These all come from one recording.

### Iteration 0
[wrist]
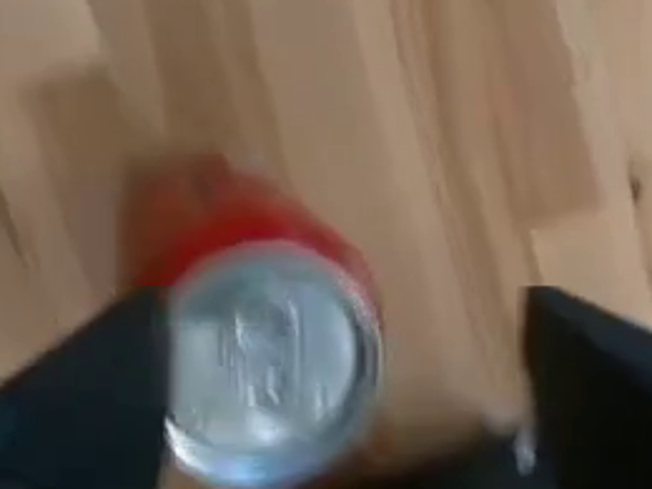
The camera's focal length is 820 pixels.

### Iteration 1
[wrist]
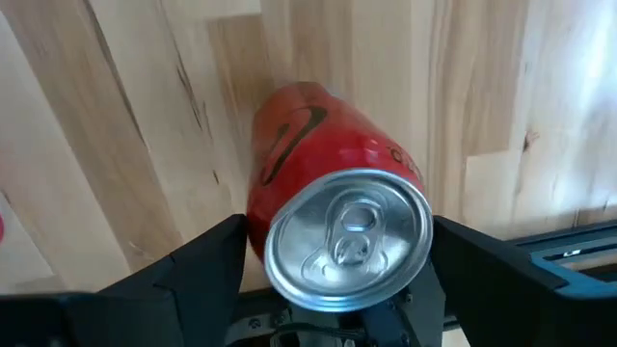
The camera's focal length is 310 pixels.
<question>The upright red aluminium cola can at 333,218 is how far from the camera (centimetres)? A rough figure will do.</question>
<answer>9 cm</answer>
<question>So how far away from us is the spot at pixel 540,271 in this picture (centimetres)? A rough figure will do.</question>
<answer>7 cm</answer>
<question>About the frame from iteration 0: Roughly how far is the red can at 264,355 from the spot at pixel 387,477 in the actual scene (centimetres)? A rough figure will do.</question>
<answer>17 cm</answer>
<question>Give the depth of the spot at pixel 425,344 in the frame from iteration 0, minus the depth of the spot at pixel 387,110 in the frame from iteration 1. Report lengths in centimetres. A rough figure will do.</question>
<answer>12 cm</answer>
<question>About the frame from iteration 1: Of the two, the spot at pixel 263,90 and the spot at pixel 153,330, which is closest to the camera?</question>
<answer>the spot at pixel 153,330</answer>
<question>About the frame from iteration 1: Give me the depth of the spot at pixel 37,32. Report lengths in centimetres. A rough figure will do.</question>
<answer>17 cm</answer>
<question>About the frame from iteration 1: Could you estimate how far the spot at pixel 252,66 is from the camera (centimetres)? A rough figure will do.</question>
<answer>19 cm</answer>
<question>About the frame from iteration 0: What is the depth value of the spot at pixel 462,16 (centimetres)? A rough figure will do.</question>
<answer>29 cm</answer>
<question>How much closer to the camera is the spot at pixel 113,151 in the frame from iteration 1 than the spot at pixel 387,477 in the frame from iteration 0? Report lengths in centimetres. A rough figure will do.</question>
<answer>14 cm</answer>
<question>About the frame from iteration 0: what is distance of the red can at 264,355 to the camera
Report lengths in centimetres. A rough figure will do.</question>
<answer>18 cm</answer>
